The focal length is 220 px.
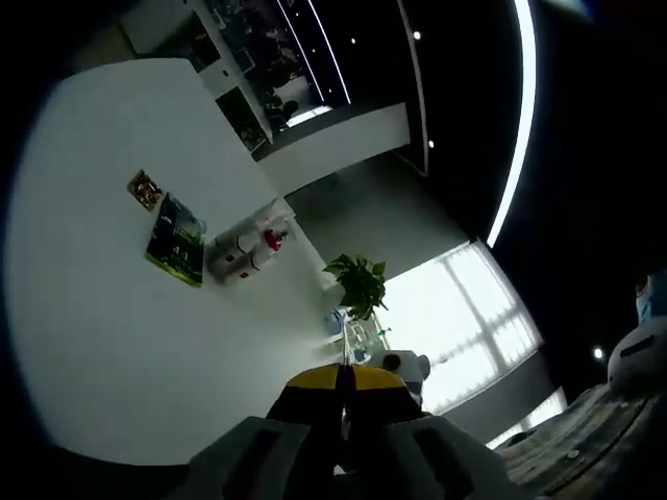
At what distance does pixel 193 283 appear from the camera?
0.962 feet

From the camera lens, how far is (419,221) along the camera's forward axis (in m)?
2.951

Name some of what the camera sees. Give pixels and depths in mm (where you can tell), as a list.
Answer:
- green poster (176, 243): 280 mm
- white wall (115, 311)
- bright window (473, 311)

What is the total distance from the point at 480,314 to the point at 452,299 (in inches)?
15.97

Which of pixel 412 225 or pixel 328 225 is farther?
pixel 328 225

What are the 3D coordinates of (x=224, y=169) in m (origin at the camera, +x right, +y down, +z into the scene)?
(-0.380, -0.302, 0.583)

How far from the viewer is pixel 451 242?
8.838ft

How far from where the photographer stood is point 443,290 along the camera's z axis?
2454 mm

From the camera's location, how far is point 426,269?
2629mm

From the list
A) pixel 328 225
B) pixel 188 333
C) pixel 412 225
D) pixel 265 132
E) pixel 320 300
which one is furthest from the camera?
pixel 328 225

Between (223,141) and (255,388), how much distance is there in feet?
2.673

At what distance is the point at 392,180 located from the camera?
11.200 feet

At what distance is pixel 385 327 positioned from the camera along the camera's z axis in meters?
2.442

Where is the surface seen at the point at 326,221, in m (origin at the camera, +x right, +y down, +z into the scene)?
(-0.255, -0.644, 3.313)

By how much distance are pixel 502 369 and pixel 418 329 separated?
118.3 centimetres

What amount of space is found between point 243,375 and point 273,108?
11.509ft

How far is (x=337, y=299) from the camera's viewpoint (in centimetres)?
114.7

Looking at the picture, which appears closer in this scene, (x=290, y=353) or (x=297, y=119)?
(x=290, y=353)
